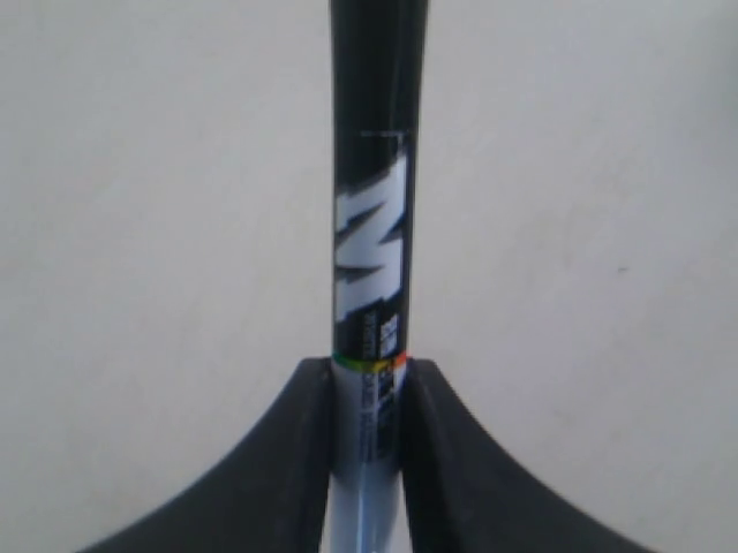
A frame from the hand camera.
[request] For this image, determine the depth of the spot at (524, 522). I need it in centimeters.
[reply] 6.5cm.
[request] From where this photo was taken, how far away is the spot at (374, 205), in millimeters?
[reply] 84mm.
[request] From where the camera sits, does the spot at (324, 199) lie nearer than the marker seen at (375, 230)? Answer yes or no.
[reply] No.
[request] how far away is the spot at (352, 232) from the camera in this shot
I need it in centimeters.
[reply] 8.6cm.
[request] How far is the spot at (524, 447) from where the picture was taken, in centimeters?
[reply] 21.0cm.
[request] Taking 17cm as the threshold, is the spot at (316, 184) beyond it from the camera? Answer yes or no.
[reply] Yes.
